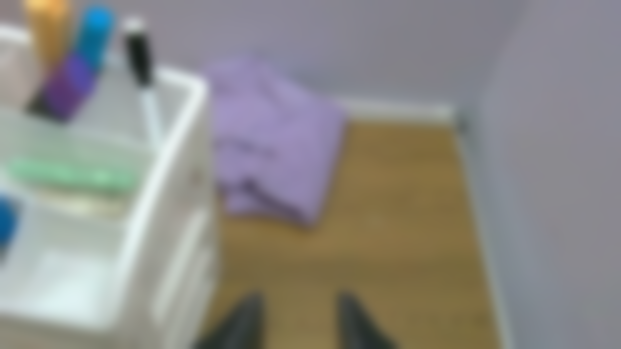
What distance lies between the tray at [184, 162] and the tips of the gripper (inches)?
Approximately 8.5 inches.
